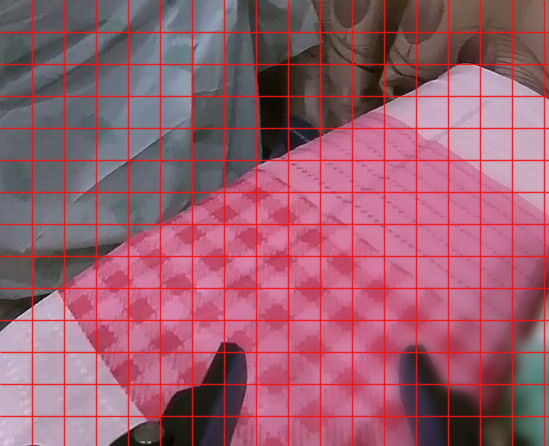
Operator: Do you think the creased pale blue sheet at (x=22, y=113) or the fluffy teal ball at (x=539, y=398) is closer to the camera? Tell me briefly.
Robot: It looks like the fluffy teal ball is nearer.
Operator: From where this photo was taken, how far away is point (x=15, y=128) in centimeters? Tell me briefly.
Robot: Maybe 50.1 cm.
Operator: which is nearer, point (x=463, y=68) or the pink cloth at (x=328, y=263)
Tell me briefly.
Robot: That would be the pink cloth at (x=328, y=263).
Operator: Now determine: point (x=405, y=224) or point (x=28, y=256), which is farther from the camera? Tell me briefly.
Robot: Point (x=28, y=256) is farther.
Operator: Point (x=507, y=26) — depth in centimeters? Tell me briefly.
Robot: Depth: 40.3 cm.
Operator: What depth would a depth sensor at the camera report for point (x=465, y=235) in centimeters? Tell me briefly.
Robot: I'd estimate 24.8 cm.
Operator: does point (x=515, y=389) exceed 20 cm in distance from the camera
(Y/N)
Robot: N.
